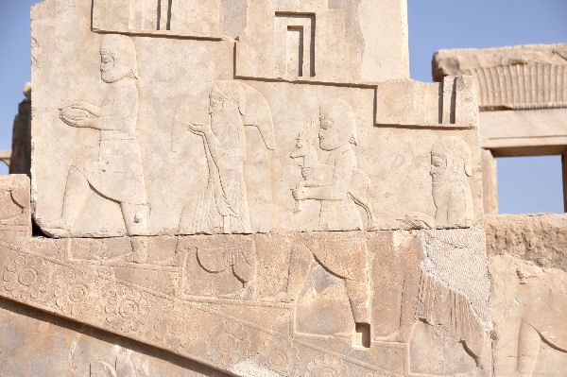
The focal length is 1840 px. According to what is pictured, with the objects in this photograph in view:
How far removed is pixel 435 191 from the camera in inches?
516

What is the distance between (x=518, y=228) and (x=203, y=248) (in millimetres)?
2765

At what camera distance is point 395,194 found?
1313cm

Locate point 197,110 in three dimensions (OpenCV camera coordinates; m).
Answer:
(-0.61, -0.56, 13.19)

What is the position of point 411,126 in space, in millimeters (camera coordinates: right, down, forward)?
(918, -447, 13200)

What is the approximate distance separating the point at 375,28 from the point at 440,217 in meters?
2.07

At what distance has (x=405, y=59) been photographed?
14.5 m

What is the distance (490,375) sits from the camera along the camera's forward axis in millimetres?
12915

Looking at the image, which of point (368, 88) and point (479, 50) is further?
point (479, 50)

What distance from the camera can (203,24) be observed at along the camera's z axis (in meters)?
13.2

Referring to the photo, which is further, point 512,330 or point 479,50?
point 479,50

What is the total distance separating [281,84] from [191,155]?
82 centimetres

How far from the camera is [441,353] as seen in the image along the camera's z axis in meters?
12.8

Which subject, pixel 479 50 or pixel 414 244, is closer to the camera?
pixel 414 244

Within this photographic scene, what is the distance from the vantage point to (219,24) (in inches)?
523

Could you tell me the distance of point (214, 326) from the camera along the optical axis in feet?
41.9

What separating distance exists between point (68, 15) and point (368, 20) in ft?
8.22

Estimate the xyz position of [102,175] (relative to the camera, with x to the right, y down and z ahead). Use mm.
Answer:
(-1287, -94, 13093)

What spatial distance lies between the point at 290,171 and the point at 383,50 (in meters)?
1.72

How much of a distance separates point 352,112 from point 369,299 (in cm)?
137

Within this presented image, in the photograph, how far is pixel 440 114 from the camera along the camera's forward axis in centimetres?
1327
